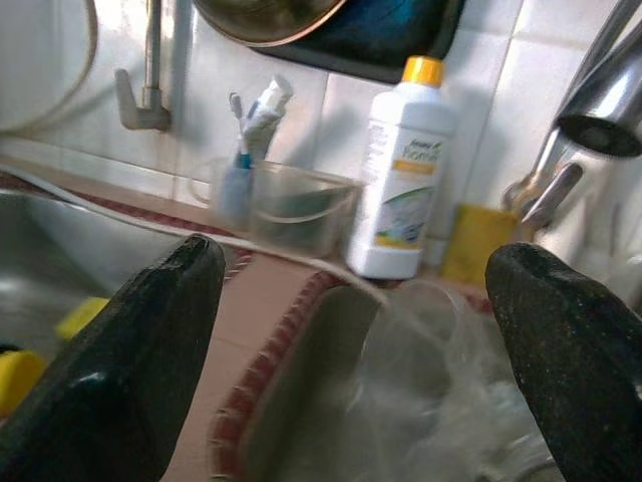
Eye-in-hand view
**Question:** Set the gripper width for the yellow cap at (x=424, y=70): how wide is it?
Options: 6.2cm | 11.1cm | 3.5cm
**Answer:** 3.5cm

**Question:** What is the depth value of the steel bowl at (x=253, y=22)?
Options: 22.3cm | 81.8cm | 42.7cm
**Answer:** 42.7cm

**Question:** Depth check: which is nearer the camera, the faucet at (x=598, y=117) or the yellow cap at (x=424, y=70)?
Options: the yellow cap | the faucet
**Answer:** the faucet

